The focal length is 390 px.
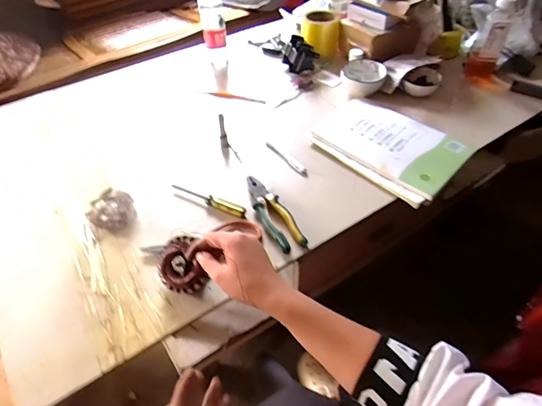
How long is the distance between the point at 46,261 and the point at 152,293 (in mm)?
207

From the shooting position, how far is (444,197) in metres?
1.214

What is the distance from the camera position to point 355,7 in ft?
3.364

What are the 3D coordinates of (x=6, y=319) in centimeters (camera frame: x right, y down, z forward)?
(-40.5, 18.0, 59.0)

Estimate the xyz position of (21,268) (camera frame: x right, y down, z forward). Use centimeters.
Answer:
(-42.1, 11.1, 65.5)

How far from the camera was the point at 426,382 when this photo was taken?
353 millimetres

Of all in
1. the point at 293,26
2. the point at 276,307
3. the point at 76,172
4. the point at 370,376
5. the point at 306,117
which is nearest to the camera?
the point at 370,376

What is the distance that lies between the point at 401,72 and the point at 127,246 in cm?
74.6

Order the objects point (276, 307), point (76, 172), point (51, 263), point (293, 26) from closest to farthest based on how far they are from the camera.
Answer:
1. point (276, 307)
2. point (51, 263)
3. point (76, 172)
4. point (293, 26)

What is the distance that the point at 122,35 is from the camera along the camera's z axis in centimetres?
161.7

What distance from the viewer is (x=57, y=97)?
99.7 cm

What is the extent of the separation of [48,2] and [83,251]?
4.255 ft

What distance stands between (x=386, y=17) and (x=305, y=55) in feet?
0.709

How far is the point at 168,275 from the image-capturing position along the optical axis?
0.594 meters

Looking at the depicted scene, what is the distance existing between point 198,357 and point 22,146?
0.616m

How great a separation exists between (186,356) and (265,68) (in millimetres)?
780

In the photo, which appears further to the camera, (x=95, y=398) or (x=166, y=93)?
(x=166, y=93)

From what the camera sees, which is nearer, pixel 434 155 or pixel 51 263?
pixel 51 263

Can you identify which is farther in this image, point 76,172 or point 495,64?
point 495,64

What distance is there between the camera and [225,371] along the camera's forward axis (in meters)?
0.935

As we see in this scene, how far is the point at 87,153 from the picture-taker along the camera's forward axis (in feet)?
2.868

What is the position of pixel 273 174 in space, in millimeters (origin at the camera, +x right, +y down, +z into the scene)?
(5, -58, 803)

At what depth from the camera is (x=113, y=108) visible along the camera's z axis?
3.304ft
